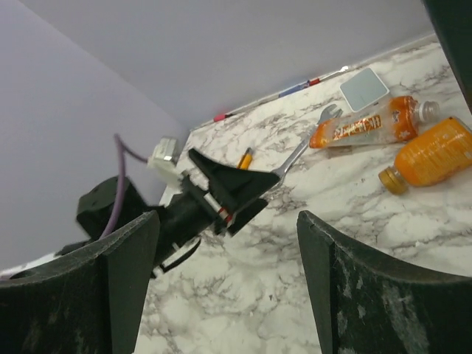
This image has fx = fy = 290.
To avoid the lid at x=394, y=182, the gripper should sidestep left.
The correct sideways move for the gripper to line up with the bottle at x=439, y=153 is to the right.
